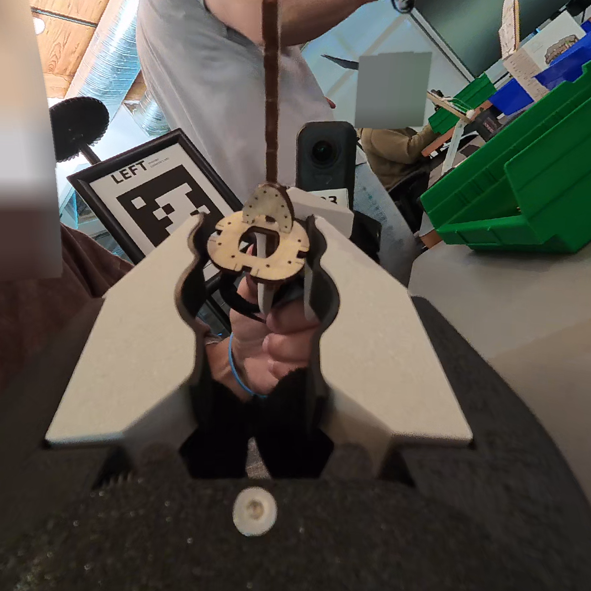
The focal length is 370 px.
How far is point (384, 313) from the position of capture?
0.091m

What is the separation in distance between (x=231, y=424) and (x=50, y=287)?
0.205 metres

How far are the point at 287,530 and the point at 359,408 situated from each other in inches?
0.98

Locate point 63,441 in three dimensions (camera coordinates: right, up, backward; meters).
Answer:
(-0.040, -0.024, -0.062)

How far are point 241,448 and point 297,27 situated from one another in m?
0.716

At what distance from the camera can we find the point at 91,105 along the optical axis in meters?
1.526

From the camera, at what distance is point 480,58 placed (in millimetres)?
3058

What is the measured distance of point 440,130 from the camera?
5.599 ft

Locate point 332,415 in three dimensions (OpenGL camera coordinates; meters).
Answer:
(0.006, -0.022, -0.074)

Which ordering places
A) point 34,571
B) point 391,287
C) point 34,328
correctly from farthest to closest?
point 34,328
point 391,287
point 34,571

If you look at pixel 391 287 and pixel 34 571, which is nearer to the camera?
pixel 34 571

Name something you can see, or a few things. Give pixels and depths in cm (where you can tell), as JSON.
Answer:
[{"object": "strip", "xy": [270, 85], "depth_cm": 10.3}, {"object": "flat wooden ring plate", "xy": [252, 253]}]

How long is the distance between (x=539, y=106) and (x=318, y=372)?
608 mm

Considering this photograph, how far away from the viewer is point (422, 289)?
54.1 cm

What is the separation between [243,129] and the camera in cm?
77.0

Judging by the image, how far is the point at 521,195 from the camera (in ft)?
1.086

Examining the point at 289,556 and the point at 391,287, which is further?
the point at 391,287

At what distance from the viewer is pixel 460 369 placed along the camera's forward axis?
0.080 m
